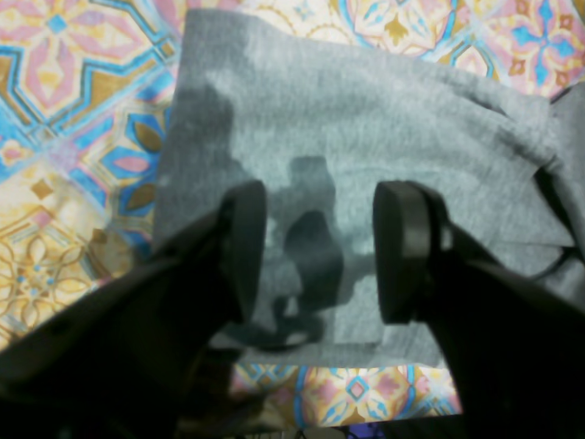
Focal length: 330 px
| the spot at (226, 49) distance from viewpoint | 0.18 m |
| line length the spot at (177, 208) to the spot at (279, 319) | 0.09 m |
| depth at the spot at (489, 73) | 0.22 m |
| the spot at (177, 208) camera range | 0.19 m |
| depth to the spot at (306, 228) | 0.20 m |
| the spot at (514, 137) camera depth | 0.21 m |
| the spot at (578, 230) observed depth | 0.23 m |
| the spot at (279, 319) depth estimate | 0.20 m |
